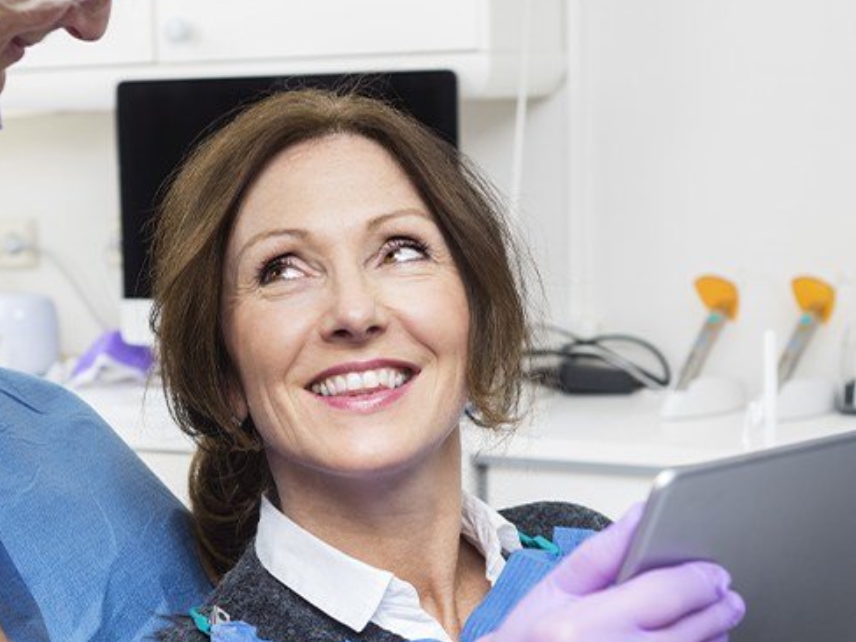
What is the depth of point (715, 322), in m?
2.674
